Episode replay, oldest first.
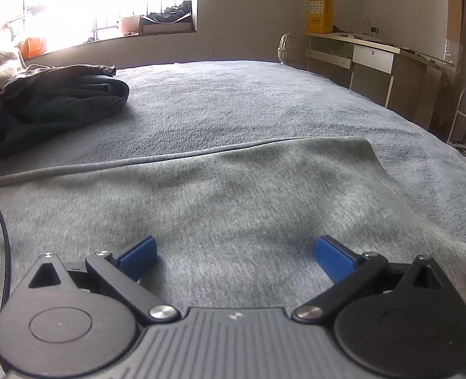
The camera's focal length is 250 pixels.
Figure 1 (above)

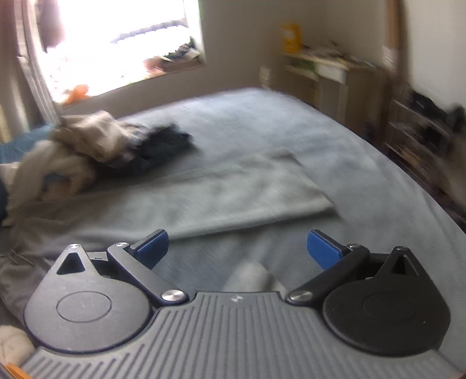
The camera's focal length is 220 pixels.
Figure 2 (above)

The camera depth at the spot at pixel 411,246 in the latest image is one foot.
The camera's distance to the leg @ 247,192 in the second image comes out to two feet.
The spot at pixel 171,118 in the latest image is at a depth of three feet.
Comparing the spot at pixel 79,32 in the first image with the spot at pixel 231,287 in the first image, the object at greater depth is the spot at pixel 79,32 in the first image.
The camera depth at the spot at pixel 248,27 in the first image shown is five feet.
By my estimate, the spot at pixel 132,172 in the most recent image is two feet from the camera.
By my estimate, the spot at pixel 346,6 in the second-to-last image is five feet from the camera.
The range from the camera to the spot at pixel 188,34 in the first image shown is five feet.
